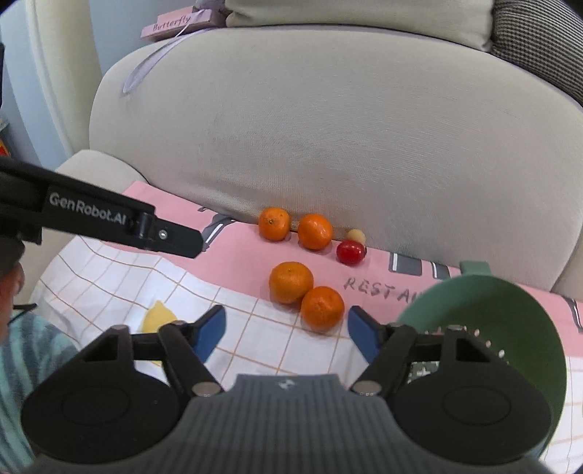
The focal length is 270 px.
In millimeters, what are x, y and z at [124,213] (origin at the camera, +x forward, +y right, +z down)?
(97, -68, -13)

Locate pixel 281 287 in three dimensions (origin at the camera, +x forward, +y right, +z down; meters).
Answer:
(0.281, -0.008, 0.043)

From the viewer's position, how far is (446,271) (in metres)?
0.317

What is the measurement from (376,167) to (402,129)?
0.058 m

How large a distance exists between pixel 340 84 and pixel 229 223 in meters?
0.243

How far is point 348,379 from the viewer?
235mm

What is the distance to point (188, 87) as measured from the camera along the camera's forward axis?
353 millimetres

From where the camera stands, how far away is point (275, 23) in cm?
30.0

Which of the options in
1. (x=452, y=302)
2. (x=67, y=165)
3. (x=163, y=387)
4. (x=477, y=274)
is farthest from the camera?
(x=67, y=165)

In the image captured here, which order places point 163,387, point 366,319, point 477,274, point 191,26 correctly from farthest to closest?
point 191,26 → point 477,274 → point 366,319 → point 163,387

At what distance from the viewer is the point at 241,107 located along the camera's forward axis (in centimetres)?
33.8

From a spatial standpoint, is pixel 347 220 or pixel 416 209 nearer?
pixel 416 209

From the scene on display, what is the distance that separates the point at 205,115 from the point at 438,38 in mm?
357

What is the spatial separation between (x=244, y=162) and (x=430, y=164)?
24.7 cm

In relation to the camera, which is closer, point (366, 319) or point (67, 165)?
point (366, 319)

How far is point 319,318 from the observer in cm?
25.8

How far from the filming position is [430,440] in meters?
0.039

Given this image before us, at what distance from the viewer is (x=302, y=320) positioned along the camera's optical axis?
11.28 inches

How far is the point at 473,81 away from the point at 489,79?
26 millimetres

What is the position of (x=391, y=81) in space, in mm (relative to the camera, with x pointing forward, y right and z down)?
(266, 121, -195)

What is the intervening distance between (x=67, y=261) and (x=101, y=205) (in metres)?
0.351

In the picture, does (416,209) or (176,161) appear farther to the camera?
(176,161)

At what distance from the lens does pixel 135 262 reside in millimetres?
326
